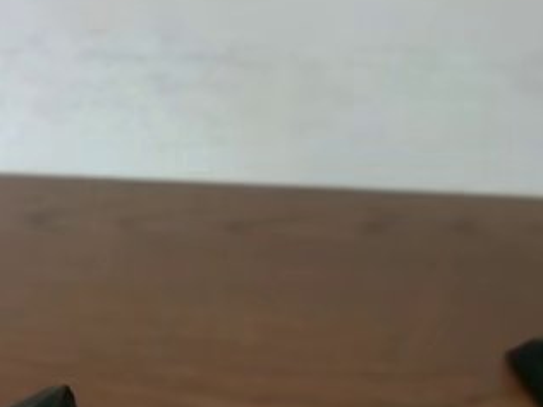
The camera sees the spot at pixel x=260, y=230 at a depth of 53.8 centimeters.
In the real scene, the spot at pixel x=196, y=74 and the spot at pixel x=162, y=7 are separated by 6.9 centimeters, point to point.
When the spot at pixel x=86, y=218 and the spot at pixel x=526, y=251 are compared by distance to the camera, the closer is the spot at pixel x=526, y=251.
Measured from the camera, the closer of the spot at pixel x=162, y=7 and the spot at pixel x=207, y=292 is the spot at pixel x=207, y=292.
